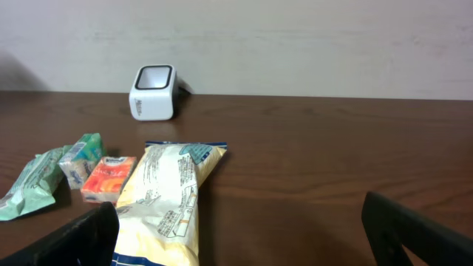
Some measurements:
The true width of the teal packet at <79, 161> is 4.2 centimetres.
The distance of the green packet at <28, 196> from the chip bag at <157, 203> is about 16.9 centimetres.
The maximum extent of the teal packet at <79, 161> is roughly 7.0 centimetres.
